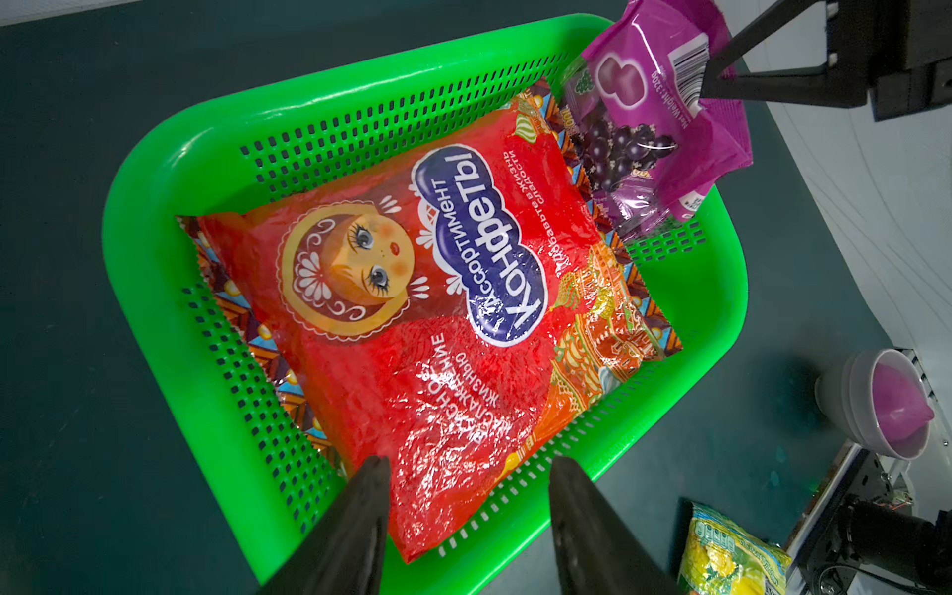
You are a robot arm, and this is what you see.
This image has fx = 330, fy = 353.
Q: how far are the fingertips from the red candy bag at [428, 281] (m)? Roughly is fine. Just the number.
0.11
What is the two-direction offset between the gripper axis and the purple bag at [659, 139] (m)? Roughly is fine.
0.13 right; 0.07 up
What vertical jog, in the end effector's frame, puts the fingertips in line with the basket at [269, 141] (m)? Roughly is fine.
0.07 up
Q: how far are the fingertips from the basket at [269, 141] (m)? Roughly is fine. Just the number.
0.19
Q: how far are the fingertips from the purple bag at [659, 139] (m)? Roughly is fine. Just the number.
0.23
